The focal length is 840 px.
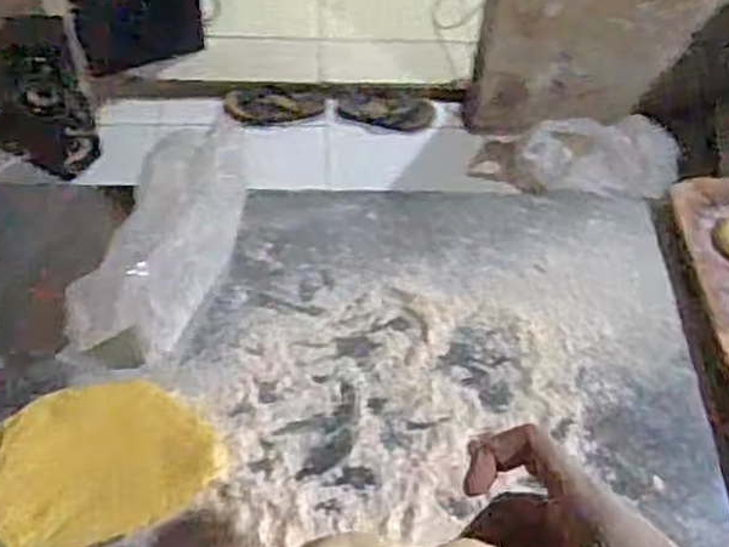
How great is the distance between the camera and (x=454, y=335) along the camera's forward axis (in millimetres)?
639

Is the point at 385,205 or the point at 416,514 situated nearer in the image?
the point at 416,514

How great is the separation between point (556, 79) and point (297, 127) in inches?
24.65

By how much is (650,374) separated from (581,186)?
51.30 inches

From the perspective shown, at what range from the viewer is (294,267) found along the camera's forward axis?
0.67m

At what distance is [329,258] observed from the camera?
0.67 metres

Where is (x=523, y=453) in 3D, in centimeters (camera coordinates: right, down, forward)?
(7.9, 8.7, 41.7)

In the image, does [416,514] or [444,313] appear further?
[444,313]

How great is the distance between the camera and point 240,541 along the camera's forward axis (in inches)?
21.32

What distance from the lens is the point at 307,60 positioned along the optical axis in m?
2.20

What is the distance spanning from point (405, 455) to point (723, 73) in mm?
1634

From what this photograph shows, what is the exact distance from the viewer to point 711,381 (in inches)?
24.29

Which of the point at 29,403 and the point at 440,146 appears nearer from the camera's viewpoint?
the point at 29,403

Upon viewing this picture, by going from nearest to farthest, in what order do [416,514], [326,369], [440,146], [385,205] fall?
1. [416,514]
2. [326,369]
3. [385,205]
4. [440,146]

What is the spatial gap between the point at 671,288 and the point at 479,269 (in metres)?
0.16

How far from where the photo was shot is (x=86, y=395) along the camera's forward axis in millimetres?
600

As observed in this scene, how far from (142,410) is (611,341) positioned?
34.9cm

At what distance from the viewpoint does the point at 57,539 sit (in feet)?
1.76

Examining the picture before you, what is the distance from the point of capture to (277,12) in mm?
2201

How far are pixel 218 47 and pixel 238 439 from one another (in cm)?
176.7

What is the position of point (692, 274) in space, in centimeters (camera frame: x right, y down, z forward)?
(26.3, 0.0, 66.3)

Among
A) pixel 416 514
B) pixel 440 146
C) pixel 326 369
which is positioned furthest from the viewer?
pixel 440 146

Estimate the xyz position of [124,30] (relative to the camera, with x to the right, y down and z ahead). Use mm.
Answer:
(-585, -595, 2029)
